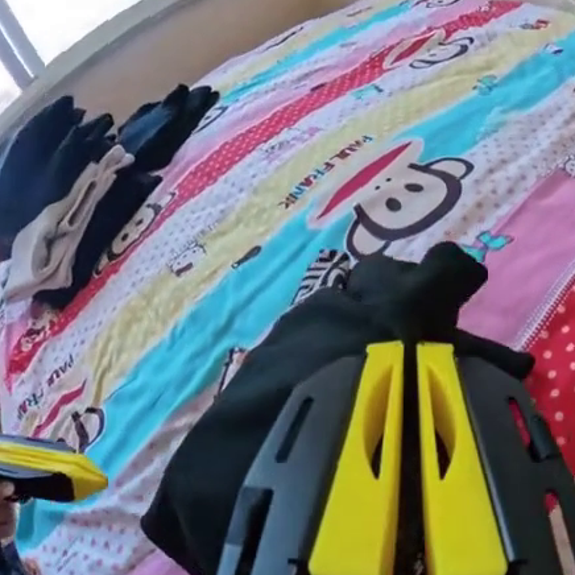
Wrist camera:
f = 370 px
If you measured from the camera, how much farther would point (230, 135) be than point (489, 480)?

62.8 cm.

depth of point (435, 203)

37.3 cm.

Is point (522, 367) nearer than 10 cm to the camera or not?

No.

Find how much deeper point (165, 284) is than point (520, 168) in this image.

11.5 cm.

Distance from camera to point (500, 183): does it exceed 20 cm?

Yes.

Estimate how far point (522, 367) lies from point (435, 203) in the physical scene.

21.3 cm.

